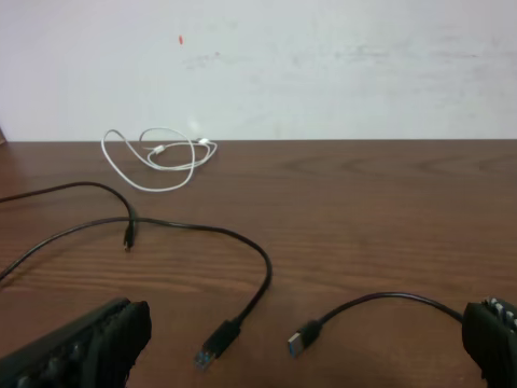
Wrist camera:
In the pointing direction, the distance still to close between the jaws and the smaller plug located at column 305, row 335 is 12.4 centimetres.
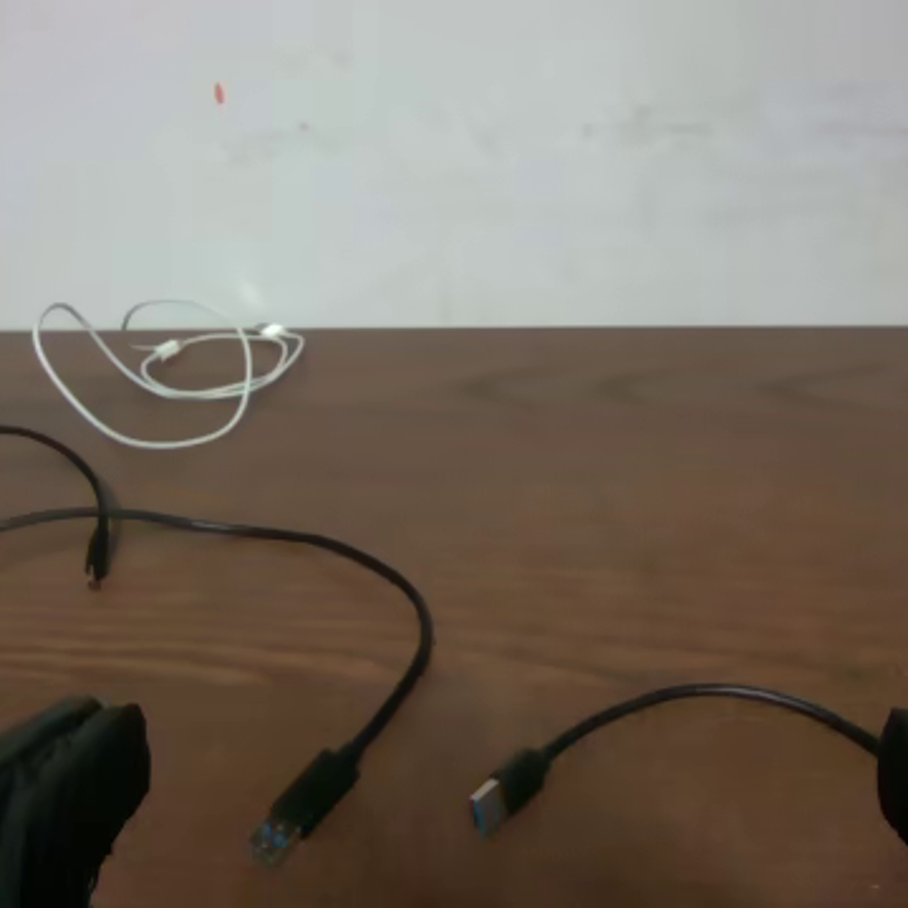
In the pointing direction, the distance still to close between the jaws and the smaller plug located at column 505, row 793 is 12.1 centimetres.
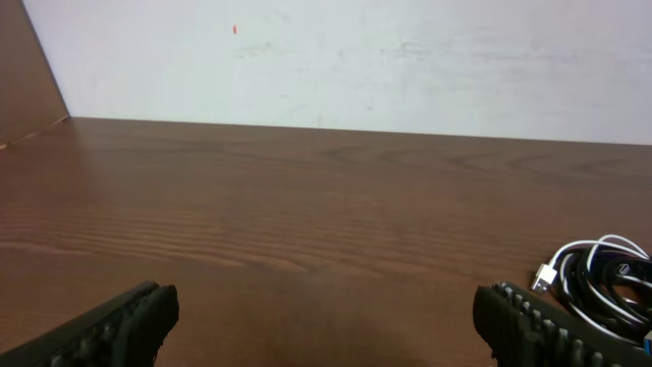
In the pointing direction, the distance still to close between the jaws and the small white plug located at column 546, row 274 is 16.2 centimetres.
